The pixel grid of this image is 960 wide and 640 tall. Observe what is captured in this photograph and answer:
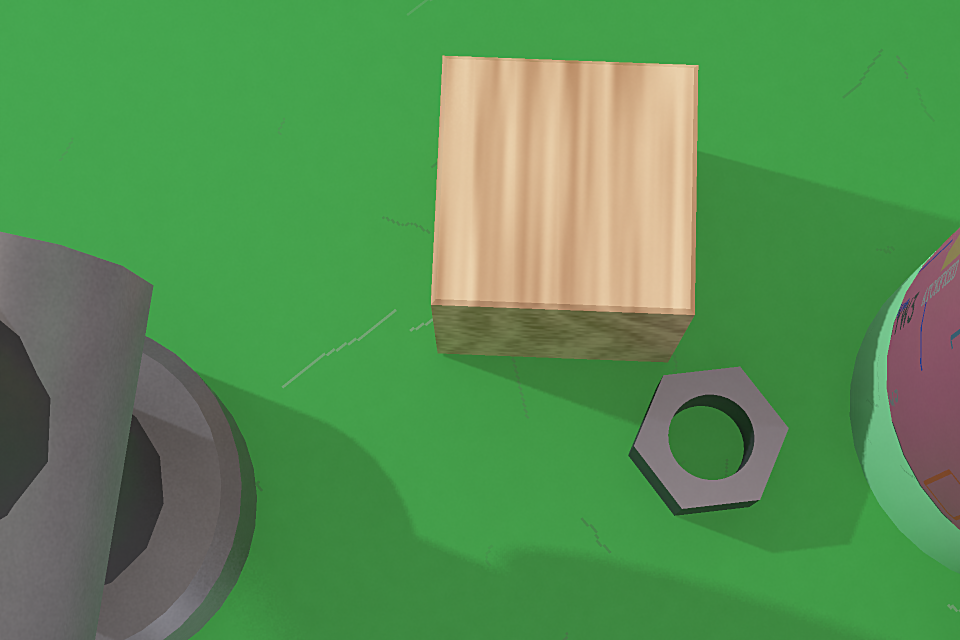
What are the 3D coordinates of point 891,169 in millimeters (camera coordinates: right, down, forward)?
(105, -38, 435)

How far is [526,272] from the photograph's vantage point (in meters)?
0.370

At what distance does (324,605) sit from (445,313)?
0.275 ft

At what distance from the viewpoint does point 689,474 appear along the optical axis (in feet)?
1.317

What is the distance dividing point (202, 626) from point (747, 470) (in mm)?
135

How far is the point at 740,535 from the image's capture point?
415 millimetres

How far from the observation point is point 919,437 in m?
0.363

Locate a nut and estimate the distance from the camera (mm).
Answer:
(735, 404), 407 mm

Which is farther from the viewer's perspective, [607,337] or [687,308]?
[607,337]

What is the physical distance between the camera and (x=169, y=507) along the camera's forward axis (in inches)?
15.05

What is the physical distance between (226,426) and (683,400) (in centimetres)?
10.8

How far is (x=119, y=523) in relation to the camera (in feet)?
1.142

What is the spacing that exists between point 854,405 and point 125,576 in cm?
17.8

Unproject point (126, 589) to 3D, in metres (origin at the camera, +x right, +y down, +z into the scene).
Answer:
(-0.079, 0.060, 0.378)

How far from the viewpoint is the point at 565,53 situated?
17.39 inches

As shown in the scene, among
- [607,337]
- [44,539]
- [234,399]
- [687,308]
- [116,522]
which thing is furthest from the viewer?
[234,399]

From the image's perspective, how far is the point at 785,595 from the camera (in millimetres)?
412

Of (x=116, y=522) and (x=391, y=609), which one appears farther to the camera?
(x=391, y=609)
